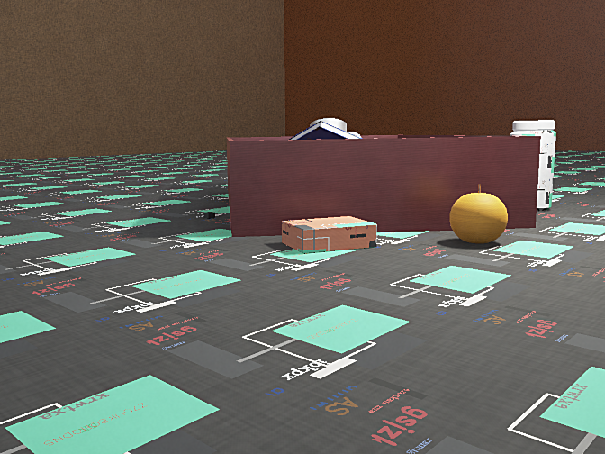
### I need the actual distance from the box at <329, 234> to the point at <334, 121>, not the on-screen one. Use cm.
56.5 centimetres

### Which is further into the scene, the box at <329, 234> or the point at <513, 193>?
the point at <513, 193>

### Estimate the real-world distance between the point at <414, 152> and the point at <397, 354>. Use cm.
43.8 centimetres

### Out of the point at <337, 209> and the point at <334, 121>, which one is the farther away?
the point at <334, 121>

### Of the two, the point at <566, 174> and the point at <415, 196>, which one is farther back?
the point at <566, 174>

